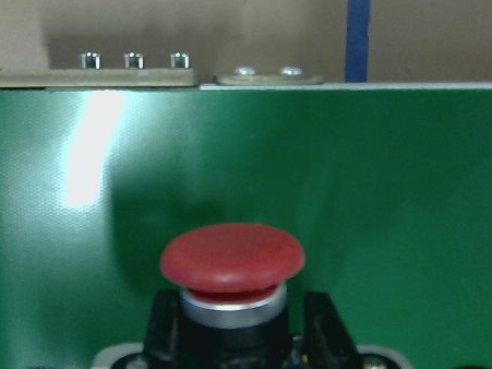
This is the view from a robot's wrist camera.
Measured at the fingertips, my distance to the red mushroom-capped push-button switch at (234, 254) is 34mm.
